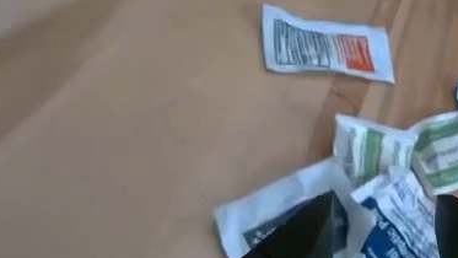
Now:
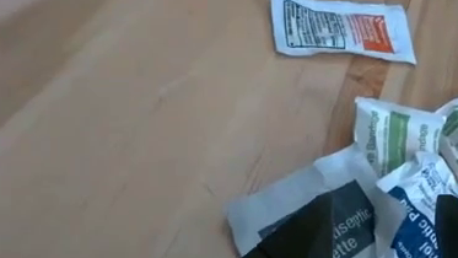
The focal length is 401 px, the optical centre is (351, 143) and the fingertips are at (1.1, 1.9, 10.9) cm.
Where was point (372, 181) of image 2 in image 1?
[348, 192]
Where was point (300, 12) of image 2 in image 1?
[289, 32]
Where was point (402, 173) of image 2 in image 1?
[375, 185]
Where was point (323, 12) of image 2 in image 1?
[311, 32]
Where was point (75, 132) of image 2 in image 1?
[80, 139]
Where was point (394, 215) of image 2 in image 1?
[365, 223]
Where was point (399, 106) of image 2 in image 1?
[376, 124]
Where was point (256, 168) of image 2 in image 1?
[242, 177]
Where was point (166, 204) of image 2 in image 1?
[161, 209]
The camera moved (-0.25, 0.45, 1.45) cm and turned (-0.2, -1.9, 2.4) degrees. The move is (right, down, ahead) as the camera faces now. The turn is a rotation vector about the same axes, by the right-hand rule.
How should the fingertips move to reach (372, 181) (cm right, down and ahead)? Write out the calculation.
In image 1: (348, 192)
Lens distortion: small, but the point shifts too little to triangulate reliably
Depth: about 13.0 cm
Right of the camera = (x - centre x) * depth / focal length = (372 - 351) * 13.0 / 401 = 0.7 cm
Down from the camera = (y - centre y) * depth / focal length = (181 - 143) * 13.0 / 401 = 1.2 cm
Offset = (right, down, depth) - fingertips = (0.7, 1.2, 13.0) - (1.1, 1.9, 10.9) = (-0.4, -0.7, 2.1) cm
Between the fingers? no
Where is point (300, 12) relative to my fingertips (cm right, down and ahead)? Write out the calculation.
In image 1: (289, 32)
Lens distortion: small
With the camera's turn undone = (289, 32) rotated by (0.2, 1.9, -2.4) degrees = (298, 33)
Disparity in y = 33 - 12 = 21 px
Pixels from centre = 33 - 143 = -110 px
Depth = (focal length * move down - pixels from centre * move ahead) / disparity = (401 * 0.45 - (-110) * 1.45) / 21 = (180.45 - (-159.5)) / 21 = 339.95 / 21 = 16.2 cm
Right of the camera = (x - centre x) * depth / focal length = (300 - 351) * 16.2 / 401 = -2.1 cm
Down from the camera = (y - centre y) * depth / focal length = (12 - 143) * 16.2 / 401 = -5.3 cm
Offset = (right, down, depth) - fingertips = (-2.1, -5.3, 16.2) - (1.1, 1.9, 10.9) = (-3.2, -7.2, 5.3) cm
Between the fingers? no
